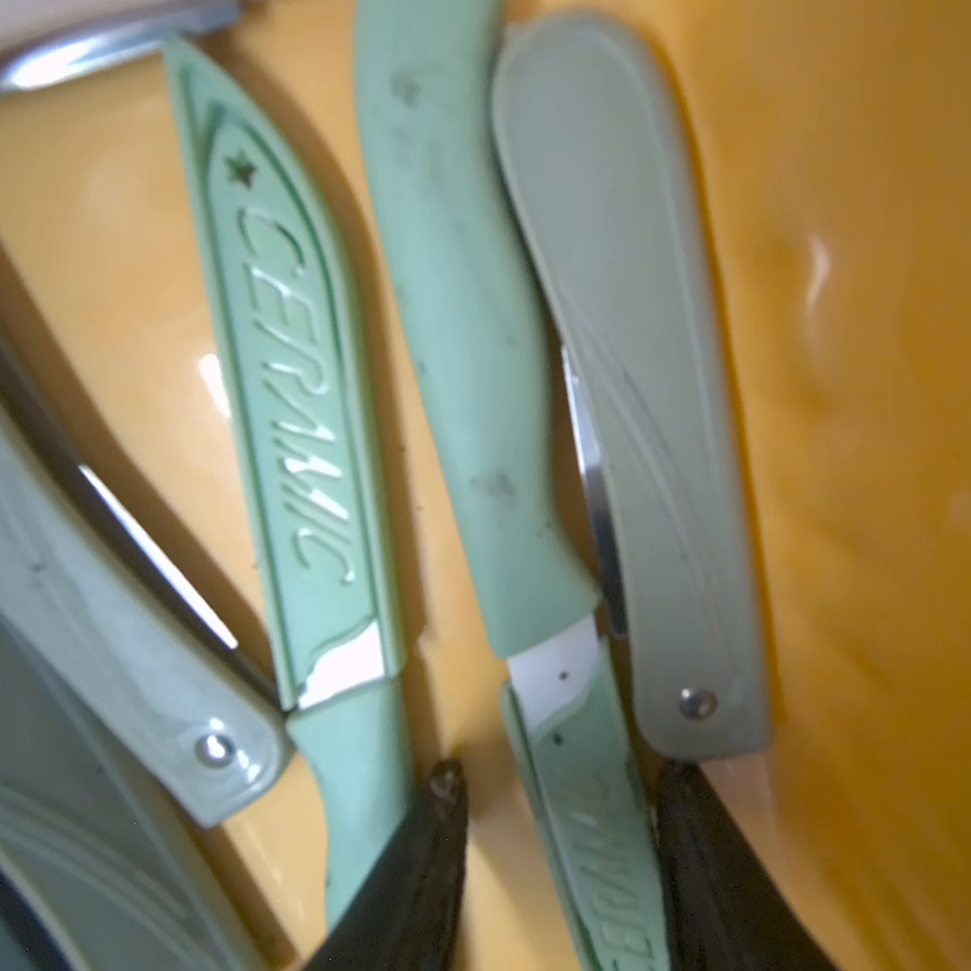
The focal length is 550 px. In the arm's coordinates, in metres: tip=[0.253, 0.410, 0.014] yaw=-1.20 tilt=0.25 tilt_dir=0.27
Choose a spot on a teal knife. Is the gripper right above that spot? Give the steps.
Teal knife: pixel (279, 277)
Going straight down, the gripper lands at: (552, 794)
Gap right in the image ≈ -0.035 m
Gap up in the image ≈ 0.079 m
Image right, in the arm's axes = (cos(yaw), sin(yaw)) = (cos(-1.20), sin(-1.20)) = (0.362, -0.932)
Image up, in the arm's axes = (-sin(yaw), cos(yaw)) = (0.932, 0.362)
Move = gap right · image right + gap up · image up = -0.035 · (0.362, -0.932) + 0.079 · (0.932, 0.362) = (0.061, 0.061) m
Target = tip + move = (0.253, 0.410) + (0.061, 0.061) = (0.314, 0.471) m
Length of the move = √(0.061² + 0.061²) = 0.086 m
Lined up (within 0.02 m)? 0.086 ≥ 0.02, so no
